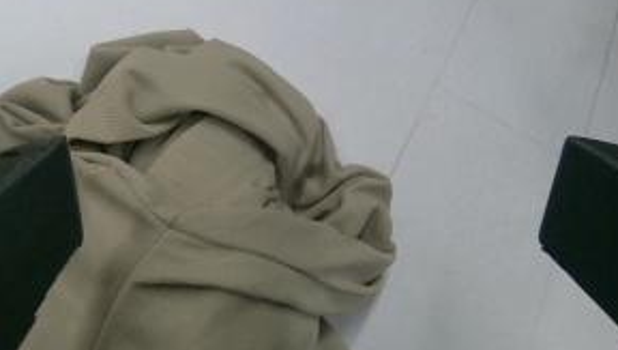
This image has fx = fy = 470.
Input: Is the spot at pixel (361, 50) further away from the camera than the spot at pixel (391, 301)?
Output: Yes
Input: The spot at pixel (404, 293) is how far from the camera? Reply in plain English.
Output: Looking through the camera, the spot at pixel (404, 293) is about 0.213 m away.
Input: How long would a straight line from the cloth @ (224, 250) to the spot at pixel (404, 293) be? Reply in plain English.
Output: In the real scene, the cloth @ (224, 250) and the spot at pixel (404, 293) are separated by 0.117 m, point to point.
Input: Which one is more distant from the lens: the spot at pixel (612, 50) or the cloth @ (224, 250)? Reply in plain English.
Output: Of the spot at pixel (612, 50) and the cloth @ (224, 250), the one farther from the camera is the spot at pixel (612, 50).
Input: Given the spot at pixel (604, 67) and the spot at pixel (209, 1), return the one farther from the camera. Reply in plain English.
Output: Comparing the spot at pixel (604, 67) with the spot at pixel (209, 1), the object at greater depth is the spot at pixel (604, 67).
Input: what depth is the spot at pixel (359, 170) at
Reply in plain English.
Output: The spot at pixel (359, 170) lies at roughly 0.195 m from the camera.
